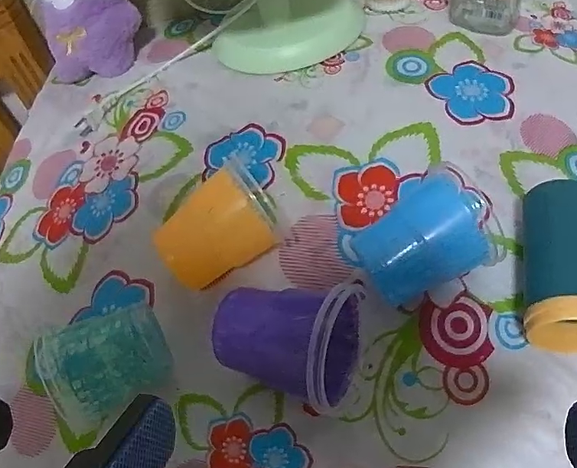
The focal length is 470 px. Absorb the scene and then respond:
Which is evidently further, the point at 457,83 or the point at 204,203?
the point at 457,83

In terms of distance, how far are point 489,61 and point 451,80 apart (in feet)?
0.184

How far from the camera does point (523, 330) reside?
0.281 metres

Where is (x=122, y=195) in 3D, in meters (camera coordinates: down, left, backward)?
(-0.038, 0.159, -0.431)

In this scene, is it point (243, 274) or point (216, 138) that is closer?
point (243, 274)

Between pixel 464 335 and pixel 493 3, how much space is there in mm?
351

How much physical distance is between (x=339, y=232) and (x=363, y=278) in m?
0.044

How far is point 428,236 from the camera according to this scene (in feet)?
0.891

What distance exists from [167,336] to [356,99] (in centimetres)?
27.2

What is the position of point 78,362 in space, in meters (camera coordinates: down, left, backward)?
(0.077, 0.136, -0.271)

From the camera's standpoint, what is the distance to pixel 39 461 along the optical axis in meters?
0.305

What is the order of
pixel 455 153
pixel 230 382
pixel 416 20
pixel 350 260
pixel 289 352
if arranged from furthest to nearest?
pixel 416 20 > pixel 455 153 > pixel 350 260 > pixel 230 382 > pixel 289 352

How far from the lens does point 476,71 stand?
16.88 inches

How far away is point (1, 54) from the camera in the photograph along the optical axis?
1.868 ft

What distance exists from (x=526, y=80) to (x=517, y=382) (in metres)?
0.304

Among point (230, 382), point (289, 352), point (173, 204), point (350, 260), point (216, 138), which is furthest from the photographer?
point (216, 138)

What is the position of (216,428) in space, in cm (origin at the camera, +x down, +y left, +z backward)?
(12.8, 5.2, -29.5)

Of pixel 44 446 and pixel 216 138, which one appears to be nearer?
pixel 44 446

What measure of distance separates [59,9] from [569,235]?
0.582 meters

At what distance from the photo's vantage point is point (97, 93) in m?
0.545

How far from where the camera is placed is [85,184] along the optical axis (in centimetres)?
45.4

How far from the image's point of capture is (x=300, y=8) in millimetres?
506

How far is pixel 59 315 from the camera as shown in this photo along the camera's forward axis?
0.373 meters
